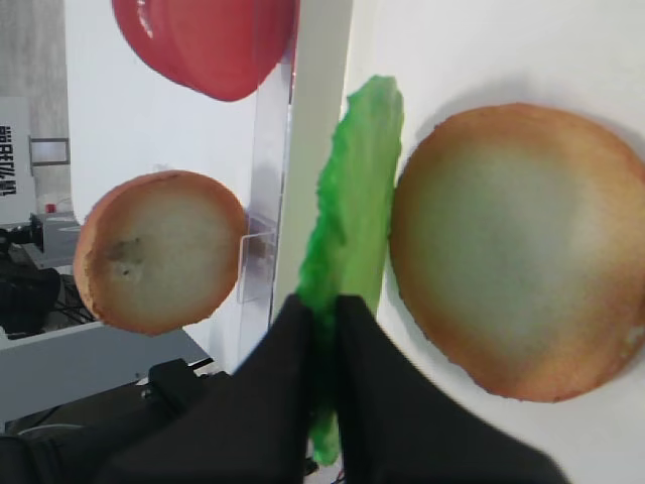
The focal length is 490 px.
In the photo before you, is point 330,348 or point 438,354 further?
point 438,354

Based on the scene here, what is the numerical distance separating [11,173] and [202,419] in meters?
2.670

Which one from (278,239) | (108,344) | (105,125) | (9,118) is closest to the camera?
(278,239)

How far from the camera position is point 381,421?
0.066 meters

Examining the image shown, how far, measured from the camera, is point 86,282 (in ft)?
0.808

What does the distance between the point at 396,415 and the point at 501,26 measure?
15.2cm

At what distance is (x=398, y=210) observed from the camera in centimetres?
19.2

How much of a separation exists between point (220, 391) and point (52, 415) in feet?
2.930

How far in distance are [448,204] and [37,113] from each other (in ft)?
15.012

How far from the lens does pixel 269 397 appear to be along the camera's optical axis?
7.4 centimetres

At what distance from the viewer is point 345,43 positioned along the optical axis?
0.227 m

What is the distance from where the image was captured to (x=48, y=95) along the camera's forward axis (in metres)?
3.721

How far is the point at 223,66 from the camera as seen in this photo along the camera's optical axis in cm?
21.7

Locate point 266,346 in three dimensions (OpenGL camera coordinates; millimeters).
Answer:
(-11, -22, -92)

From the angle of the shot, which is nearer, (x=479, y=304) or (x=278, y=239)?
(x=479, y=304)

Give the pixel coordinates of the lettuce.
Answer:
(358, 193)

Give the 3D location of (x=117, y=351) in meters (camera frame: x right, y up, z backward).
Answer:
(-0.367, -0.220, -0.874)

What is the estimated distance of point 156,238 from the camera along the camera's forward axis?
0.859 ft
